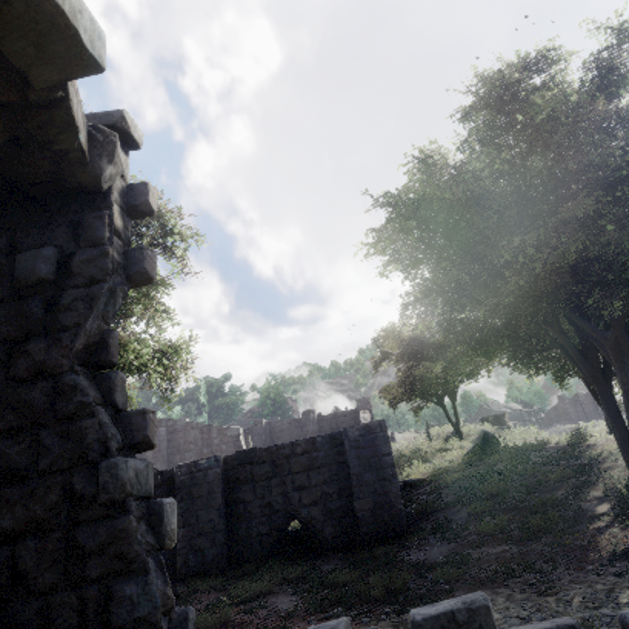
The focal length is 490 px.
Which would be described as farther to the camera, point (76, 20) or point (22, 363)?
point (22, 363)

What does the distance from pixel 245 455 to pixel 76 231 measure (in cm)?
1157

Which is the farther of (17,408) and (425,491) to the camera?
(425,491)

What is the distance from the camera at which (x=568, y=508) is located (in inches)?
458

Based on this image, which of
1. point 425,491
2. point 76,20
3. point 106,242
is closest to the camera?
point 76,20

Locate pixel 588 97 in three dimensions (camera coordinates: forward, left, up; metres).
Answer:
(9.11, -5.68, 4.50)

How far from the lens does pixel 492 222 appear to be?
8775 millimetres

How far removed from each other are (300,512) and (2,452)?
37.5 feet

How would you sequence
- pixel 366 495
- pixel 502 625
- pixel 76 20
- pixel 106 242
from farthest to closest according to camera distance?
pixel 366 495 → pixel 502 625 → pixel 106 242 → pixel 76 20

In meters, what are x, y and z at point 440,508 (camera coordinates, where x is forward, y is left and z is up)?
(15.42, -3.98, -5.86)

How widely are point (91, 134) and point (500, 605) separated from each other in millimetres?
8810

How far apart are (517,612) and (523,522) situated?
3.96 metres

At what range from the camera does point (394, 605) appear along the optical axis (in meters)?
9.06

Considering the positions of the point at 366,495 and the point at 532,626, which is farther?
the point at 366,495

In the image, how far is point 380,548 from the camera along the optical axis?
12973 mm

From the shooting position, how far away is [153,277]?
5.39 metres

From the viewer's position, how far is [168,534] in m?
4.52

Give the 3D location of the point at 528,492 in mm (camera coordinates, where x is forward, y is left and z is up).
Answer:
(13326, -5904, -4808)

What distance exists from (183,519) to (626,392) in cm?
1204

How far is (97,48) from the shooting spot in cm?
390

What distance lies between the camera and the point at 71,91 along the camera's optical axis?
4.29 metres

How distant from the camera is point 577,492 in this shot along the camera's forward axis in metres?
12.2

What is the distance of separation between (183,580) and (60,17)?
14104mm
